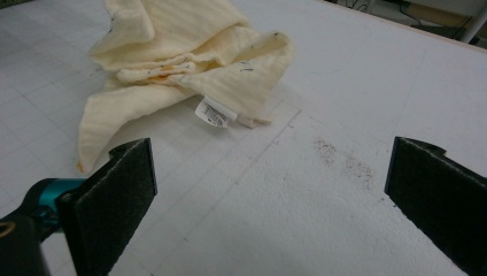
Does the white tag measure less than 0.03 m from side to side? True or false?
true

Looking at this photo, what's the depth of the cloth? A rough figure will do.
~0.21 m

